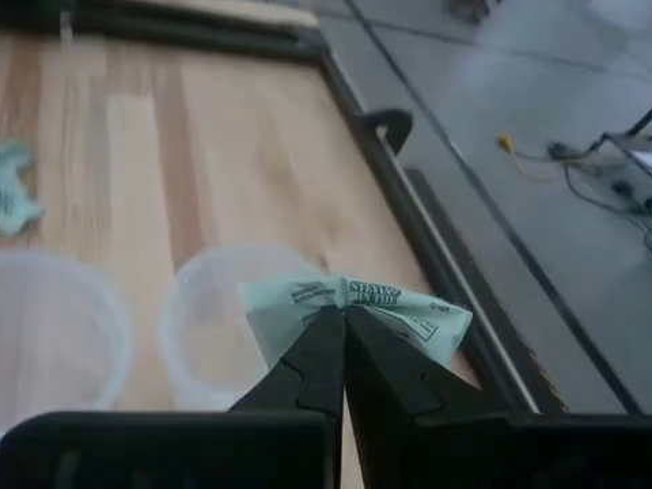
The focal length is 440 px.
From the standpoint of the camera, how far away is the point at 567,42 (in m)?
4.370

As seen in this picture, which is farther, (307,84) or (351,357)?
(307,84)

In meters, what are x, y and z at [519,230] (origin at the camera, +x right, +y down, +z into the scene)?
(0.910, -0.068, 2.143)

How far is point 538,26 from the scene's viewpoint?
445.1cm

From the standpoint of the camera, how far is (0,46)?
423 millimetres

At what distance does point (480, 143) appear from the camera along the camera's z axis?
255.5cm

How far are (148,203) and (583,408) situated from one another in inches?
67.41

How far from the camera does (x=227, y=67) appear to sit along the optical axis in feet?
1.784

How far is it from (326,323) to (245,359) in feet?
0.748

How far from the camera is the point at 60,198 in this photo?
0.335m

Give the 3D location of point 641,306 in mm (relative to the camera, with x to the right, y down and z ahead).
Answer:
(1436, 282, 2087)

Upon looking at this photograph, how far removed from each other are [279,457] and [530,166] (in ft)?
9.341

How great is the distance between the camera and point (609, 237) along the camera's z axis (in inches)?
94.01

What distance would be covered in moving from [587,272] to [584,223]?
1.268 ft

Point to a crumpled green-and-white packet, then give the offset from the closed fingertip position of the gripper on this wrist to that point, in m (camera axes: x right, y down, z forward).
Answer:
[405,310], offset (0.016, -0.002, 0.005)

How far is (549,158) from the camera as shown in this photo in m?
2.734

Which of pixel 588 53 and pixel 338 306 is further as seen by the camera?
pixel 588 53

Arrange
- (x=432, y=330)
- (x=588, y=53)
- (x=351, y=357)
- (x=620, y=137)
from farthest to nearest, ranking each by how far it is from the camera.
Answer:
(x=588, y=53) > (x=620, y=137) > (x=432, y=330) > (x=351, y=357)
